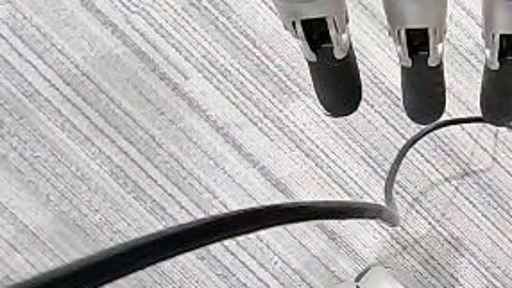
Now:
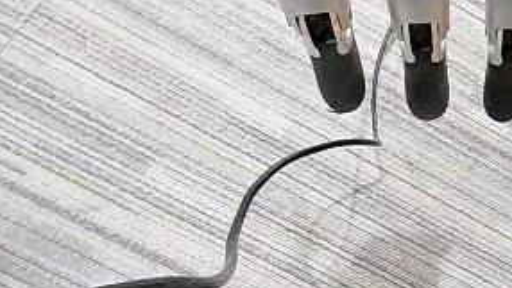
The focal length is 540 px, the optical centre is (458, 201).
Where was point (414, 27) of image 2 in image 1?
on the gripper
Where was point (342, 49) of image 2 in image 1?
on the gripper
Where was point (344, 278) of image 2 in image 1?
[435, 251]
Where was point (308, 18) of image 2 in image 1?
on the gripper
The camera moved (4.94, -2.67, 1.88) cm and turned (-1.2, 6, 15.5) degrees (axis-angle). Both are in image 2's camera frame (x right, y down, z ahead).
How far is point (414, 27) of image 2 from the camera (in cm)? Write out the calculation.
Match in image 1: it moves with the camera, so can't triangulate
Depth by eye: about 16.0 cm
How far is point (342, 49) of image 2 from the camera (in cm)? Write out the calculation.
Match in image 1: it moves with the camera, so can't triangulate
Depth by eye: about 15.7 cm
